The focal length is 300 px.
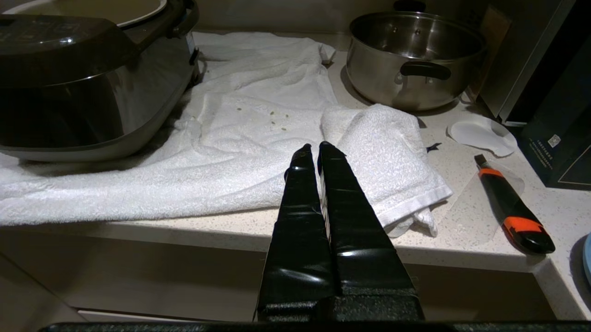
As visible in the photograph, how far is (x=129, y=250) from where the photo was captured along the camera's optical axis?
44.0 centimetres

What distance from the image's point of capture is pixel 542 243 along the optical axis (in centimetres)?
33.9

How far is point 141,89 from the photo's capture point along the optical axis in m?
0.39

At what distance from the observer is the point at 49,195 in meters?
0.40

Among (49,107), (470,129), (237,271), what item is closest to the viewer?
(49,107)

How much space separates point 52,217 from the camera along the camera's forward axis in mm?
378

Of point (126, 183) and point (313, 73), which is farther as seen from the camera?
point (313, 73)

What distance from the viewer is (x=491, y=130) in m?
0.53

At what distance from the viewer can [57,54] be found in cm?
30.4

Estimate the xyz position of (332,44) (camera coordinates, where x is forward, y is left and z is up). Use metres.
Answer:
(0.745, -0.094, 0.318)

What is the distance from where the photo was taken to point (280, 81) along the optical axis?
0.62 m

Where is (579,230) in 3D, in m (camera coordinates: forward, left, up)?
(0.384, -0.374, -0.080)

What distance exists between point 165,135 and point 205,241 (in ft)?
0.68

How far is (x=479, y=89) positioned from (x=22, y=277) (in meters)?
0.96

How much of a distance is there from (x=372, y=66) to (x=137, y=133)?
0.40 meters

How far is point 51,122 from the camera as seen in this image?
34.9cm

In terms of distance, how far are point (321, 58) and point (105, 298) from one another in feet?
2.27

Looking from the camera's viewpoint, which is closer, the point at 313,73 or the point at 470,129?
the point at 470,129

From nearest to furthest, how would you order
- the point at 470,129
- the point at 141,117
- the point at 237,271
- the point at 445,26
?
the point at 141,117, the point at 237,271, the point at 470,129, the point at 445,26

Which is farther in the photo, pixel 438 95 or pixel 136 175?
pixel 438 95

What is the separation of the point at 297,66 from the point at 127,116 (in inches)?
15.00

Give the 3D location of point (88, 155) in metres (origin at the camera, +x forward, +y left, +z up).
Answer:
(0.387, 0.273, 0.019)

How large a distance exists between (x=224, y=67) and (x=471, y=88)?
1.704ft
